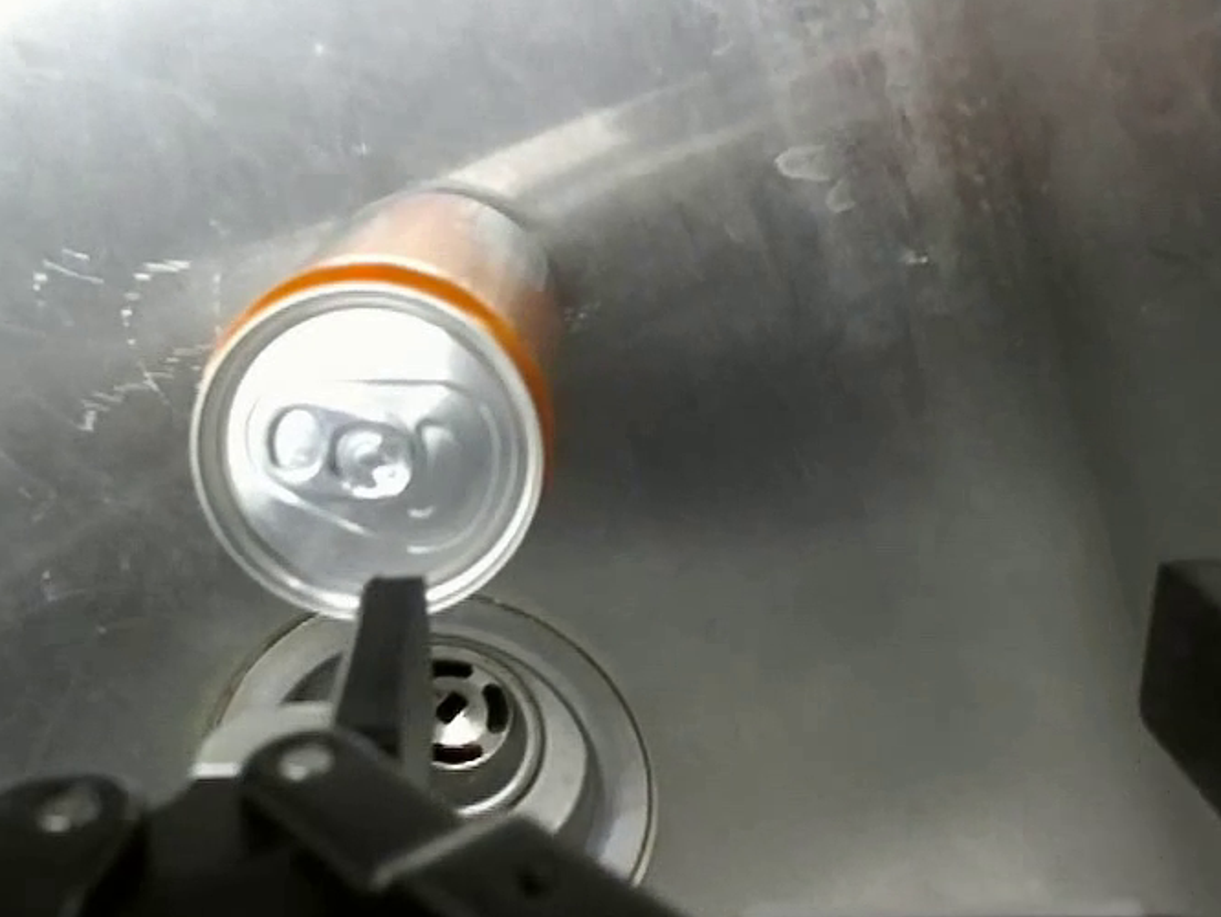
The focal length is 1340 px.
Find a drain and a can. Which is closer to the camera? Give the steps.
Drain: at (536, 736), depth ≈ 32.3 cm
Can: at (373, 420), depth ≈ 20.5 cm
Depths: 20.5 < 32.3
Answer: can
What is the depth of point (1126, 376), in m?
0.29
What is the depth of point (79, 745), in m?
0.32
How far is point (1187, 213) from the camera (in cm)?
27.6
